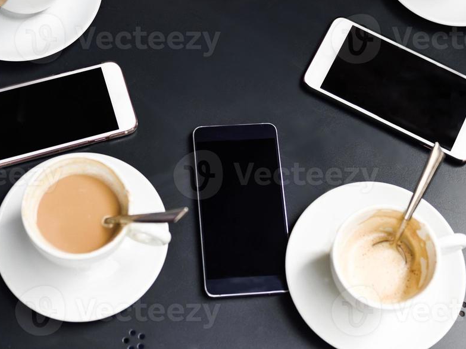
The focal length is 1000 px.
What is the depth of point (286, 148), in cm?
85.9
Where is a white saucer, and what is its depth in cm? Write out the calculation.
Pixel: (72, 282)
Endpoints: (0, 270), (166, 247)
Apparent size = sqrt((166 - 0)**2 + (270 - 247)**2) = 168 px
Physical size ~ 13.3 cm
Depth = focal length * physical size / apparent size = 1000 * 13.3 / 168 = 79.2 cm
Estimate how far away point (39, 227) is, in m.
0.772
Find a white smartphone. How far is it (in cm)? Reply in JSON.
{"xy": [402, 88], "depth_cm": 87.1}
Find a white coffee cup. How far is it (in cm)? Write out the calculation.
Pixel: (101, 173)
Endpoints: (25, 187), (167, 243)
Apparent size = sqrt((167 - 25)**2 + (243 - 187)**2) = 153 px
Physical size ~ 11.7 cm
Depth = focal length * physical size / apparent size = 1000 * 11.7 / 153 = 76.5 cm
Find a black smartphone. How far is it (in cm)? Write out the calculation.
Pixel: (241, 208)
Endpoints: (234, 125), (246, 294)
Apparent size = sqrt((246 - 234)**2 + (294 - 125)**2) = 169 px
Physical size ~ 14.1 cm
Depth = focal length * physical size / apparent size = 1000 * 14.1 / 169 = 83.4 cm
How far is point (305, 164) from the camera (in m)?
0.855
